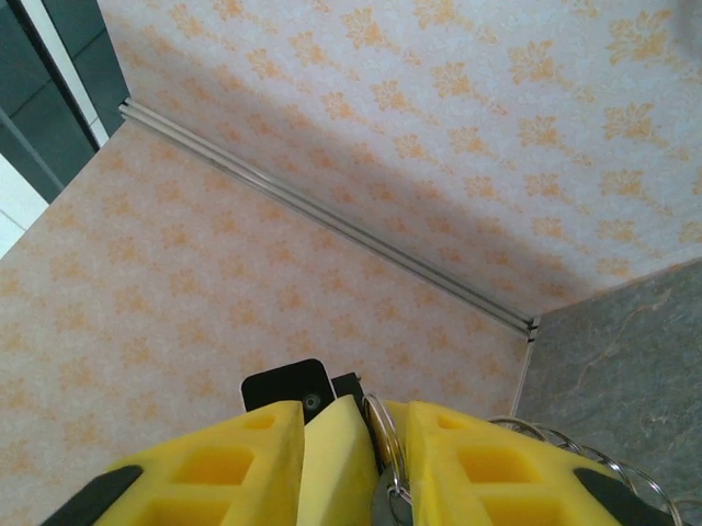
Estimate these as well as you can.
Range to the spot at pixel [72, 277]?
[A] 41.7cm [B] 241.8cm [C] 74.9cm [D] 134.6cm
C
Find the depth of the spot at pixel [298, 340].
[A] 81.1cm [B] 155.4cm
A
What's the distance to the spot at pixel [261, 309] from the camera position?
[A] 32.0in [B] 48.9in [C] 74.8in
A
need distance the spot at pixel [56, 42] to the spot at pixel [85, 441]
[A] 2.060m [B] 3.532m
A
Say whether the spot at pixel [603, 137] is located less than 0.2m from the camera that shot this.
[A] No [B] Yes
A
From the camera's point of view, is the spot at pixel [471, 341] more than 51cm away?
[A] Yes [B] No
A
